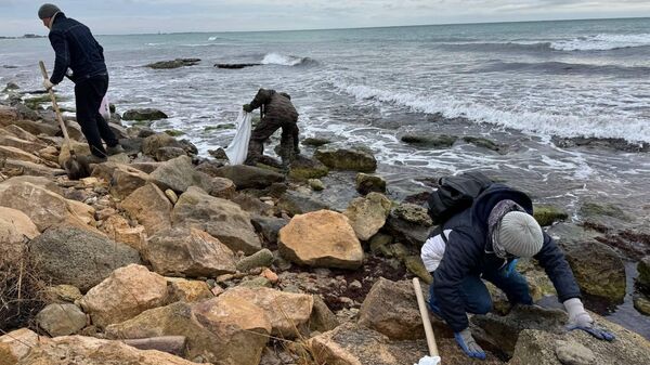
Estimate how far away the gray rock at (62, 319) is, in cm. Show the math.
Edge pixels: (35, 320), (88, 320)
Physical size ≈ 30.7 cm
Size in the image = 88 − 35 = 53 px
Focal length ≈ 470 px
Depth = focal length × physical size ÷ size in the image = 470 × 30.7 ÷ 53 = 272.2 cm
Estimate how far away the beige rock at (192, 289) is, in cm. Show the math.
Edge pixels: (168, 293), (212, 291)
Physical size ≈ 31.2 cm
Size in the image = √((212 − 168)² + (293 − 291)²) = 44 px
Depth = focal length × physical size ÷ size in the image = 470 × 31.2 ÷ 44 = 333.3 cm
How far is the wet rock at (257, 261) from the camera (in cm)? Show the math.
Edge pixels: (237, 269), (273, 253)
Physical size ≈ 35.7 cm
Size in the image = √((273 − 237)² + (269 − 253)²) = 39 px
Depth = focal length × physical size ÷ size in the image = 470 × 35.7 ÷ 39 = 430.2 cm
